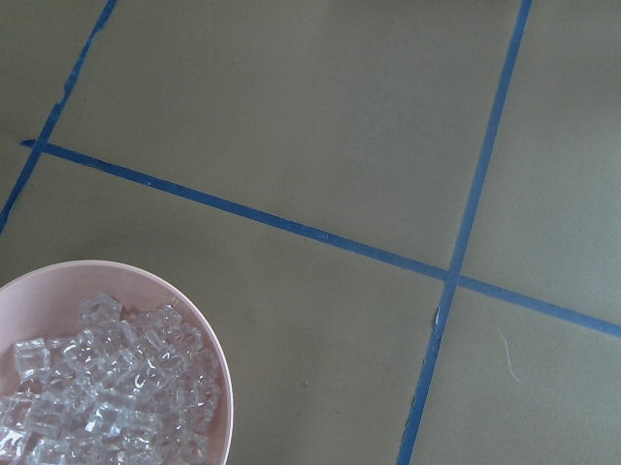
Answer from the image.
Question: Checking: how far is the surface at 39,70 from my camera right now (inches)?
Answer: Depth: 17.4 in.

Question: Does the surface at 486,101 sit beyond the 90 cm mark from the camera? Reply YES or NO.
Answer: NO

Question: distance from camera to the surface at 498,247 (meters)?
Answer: I'd estimate 0.403 m.

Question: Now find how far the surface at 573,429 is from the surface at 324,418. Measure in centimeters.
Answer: Just about 20.7 cm.

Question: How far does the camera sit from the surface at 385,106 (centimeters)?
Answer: Roughly 43.2 cm.

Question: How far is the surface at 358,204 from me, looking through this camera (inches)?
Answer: Roughly 16.2 in from the viewpoint.

